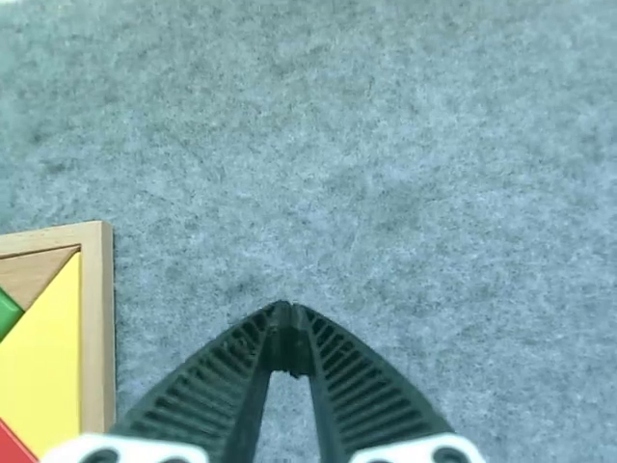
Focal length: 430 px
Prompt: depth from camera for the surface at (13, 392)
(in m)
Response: 0.174 metres

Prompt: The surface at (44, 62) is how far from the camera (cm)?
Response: 22.4 centimetres

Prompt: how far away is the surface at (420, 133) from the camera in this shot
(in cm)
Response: 19.1 centimetres

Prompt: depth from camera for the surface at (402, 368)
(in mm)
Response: 169 millimetres

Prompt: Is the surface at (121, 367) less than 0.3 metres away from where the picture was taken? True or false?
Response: True

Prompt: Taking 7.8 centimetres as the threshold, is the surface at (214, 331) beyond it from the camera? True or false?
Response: True

